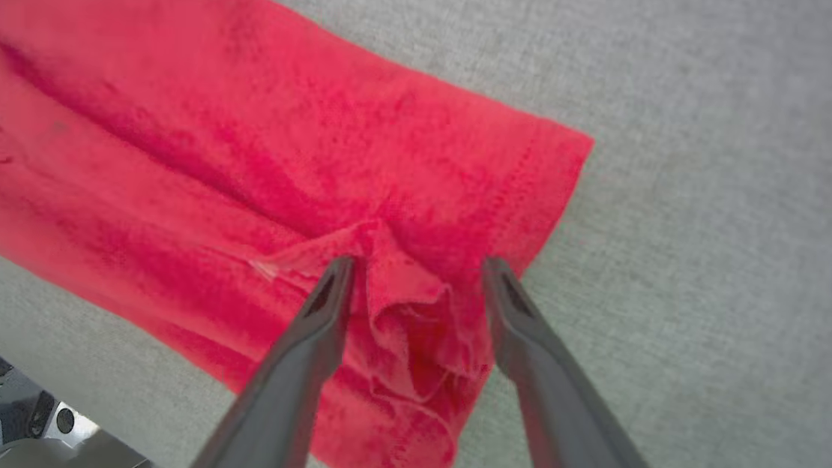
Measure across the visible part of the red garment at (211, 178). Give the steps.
Real span ≈ 13.0 cm
Opposite edges: (145, 329), (287, 9)
Span in pixels = √((287 − 145)² + (329 − 9)²) = 350 px
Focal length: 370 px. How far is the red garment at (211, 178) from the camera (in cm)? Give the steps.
Distance = focal length × real span / span in pixels = 370 × 13.0 / 350 = 13.7 cm
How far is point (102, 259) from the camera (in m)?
0.14
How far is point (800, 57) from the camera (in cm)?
11.6
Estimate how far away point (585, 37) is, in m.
0.12
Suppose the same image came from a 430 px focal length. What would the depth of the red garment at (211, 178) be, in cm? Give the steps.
Distance = focal length × real span / span in pixels = 430 × 13.0 / 350 = 16.0 cm
